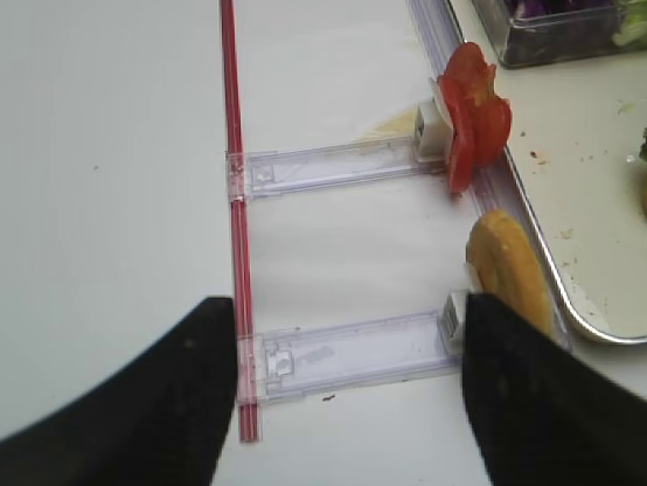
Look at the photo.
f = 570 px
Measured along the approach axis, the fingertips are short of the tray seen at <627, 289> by 17 cm.
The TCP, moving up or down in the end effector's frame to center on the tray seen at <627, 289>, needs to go 9 cm down.
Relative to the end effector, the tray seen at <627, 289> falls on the right.
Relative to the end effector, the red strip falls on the left.
